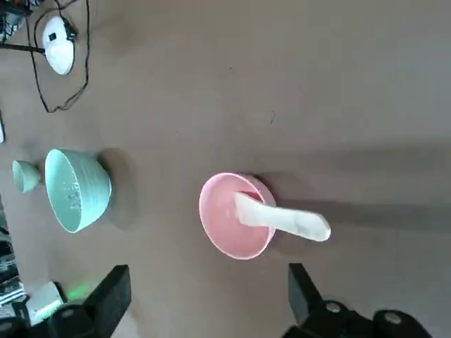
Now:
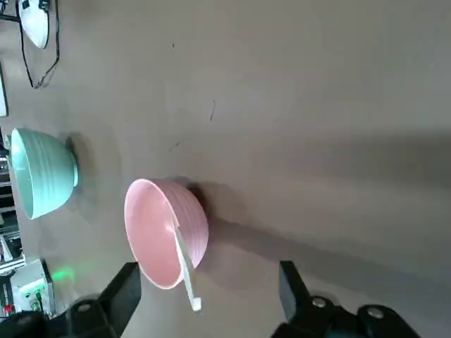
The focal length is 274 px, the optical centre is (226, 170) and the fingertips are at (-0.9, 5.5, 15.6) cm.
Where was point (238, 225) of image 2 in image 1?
[304, 201]
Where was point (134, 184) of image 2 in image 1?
[213, 178]
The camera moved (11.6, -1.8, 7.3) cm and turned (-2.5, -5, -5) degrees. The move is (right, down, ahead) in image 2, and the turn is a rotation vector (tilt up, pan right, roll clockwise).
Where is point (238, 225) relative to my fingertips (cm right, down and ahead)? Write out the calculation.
Same point in image 1: (304, 201)
Lens distortion: small
Corrected for the turn = (304, 201) rotated by (2.5, 5, 5) degrees = (328, 198)
Disparity in x = 328 - 238 = 90 px
Pixels from centre = 328 - 226 = 102 px
Depth = (focal length * move right - pixels from centre * move ahead) / disparity = (274 * 11.6 - 102 * 7.3) / 90 = (3178.4 - 744.6) / 90 = 2433.8 / 90 = 27.0 cm
Right of the camera = (x - centre x) * depth / focal length = (238 - 226) * 27.0 / 274 = 1.2 cm
Down from the camera = (y - centre y) * depth / focal length = (225 - 170) * 27.0 / 274 = 5.4 cm
From the fingertips = (right, down, depth) - fingertips = (1.2, 5.4, 27.0) - (-0.9, 5.5, 15.6) = (2.1, -0.1, 11.4) cm
Is that point where the fingertips would close? no
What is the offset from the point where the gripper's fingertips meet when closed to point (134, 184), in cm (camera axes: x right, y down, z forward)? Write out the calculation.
Same point in image 1: (213, 178)
Lens distortion: small
Corrected for the turn = (213, 178) rotated by (2.5, 5, 5) degrees = (237, 166)
Disparity in x = 237 - 134 = 103 px
Pixels from centre = 237 - 226 = 11 px
Depth = (focal length * move right - pixels from centre * move ahead) / disparity = (274 * 11.6 - 11 * 7.3) / 103 = (3178.4 - 80.3) / 103 = 3098.1 / 103 = 30.1 cm
Right of the camera = (x - centre x) * depth / focal length = (134 - 226) * 30.1 / 274 = -10.1 cm
Down from the camera = (y - centre y) * depth / focal length = (184 - 170) * 30.1 / 274 = 1.5 cm
From the fingertips = (right, down, depth) - fingertips = (-10.1, 1.5, 30.1) - (-0.9, 5.5, 15.6) = (-9.2, -4.0, 14.5) cm
Is that point where the fingertips would close? no
